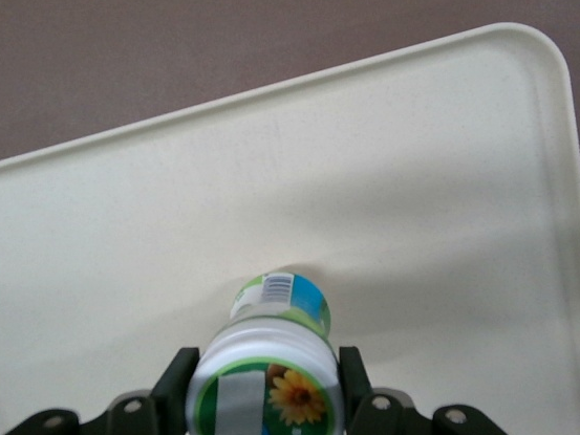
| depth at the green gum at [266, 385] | 12.4cm |
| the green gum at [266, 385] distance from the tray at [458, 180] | 15.4cm |
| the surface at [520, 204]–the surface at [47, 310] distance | 28.2cm |
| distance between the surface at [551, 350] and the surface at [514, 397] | 3.6cm |
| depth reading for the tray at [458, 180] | 21.9cm |
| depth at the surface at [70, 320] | 24.4cm |
